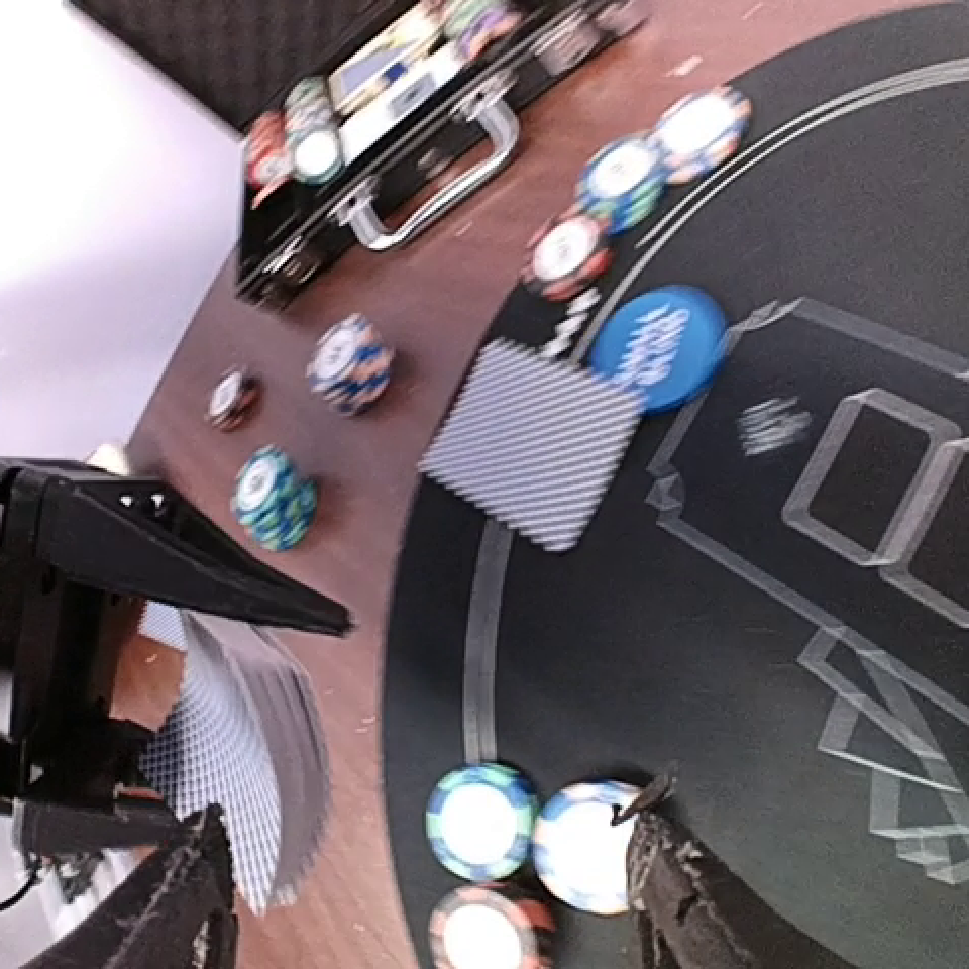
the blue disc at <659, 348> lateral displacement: 8 centimeters right
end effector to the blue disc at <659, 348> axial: 17 centimeters
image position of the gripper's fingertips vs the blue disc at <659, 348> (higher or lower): lower
